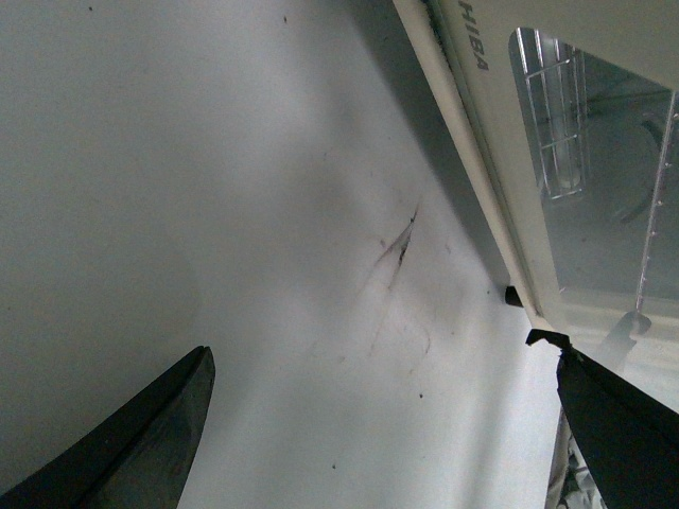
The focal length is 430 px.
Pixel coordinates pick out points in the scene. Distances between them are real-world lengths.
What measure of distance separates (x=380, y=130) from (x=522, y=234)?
0.10m

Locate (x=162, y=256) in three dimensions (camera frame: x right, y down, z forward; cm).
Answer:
(-3.9, -0.1, 9.4)

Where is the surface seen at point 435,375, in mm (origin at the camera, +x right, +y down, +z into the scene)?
(53, 63, 231)

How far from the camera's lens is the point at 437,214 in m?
0.21

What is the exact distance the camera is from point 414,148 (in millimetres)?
186

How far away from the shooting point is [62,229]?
0.256 ft

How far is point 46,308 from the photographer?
0.08 m

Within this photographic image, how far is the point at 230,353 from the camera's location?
11.2 centimetres

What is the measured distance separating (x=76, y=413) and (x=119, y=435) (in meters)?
0.02

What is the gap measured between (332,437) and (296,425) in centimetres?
2.4

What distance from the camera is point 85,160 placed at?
3.15 inches

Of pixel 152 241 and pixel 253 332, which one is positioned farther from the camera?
pixel 253 332

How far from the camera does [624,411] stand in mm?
78

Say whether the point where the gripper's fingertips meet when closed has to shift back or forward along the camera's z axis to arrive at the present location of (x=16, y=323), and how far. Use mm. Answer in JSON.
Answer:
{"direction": "back", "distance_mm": 28}

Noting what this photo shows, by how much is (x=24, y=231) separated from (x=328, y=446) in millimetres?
120

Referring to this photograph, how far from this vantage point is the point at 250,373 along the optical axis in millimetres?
119

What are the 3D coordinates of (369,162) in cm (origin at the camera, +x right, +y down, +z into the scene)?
(1.1, -3.6, 15.8)

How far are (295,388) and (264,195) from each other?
0.06m

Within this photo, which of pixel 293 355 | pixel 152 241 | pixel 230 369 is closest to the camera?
pixel 152 241

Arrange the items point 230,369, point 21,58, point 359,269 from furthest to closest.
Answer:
point 359,269 > point 230,369 > point 21,58

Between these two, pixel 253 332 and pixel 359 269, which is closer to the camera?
pixel 253 332

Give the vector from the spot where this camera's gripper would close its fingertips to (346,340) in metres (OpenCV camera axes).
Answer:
(-0.006, 0.008, 0.055)

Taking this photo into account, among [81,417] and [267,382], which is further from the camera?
[267,382]

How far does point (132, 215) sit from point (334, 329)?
0.08m

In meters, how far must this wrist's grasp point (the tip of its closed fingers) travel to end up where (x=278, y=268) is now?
0.04

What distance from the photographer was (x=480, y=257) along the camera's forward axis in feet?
0.91

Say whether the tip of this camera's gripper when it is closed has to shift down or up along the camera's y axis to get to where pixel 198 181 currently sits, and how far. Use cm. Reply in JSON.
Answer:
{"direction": "up", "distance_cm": 4.0}
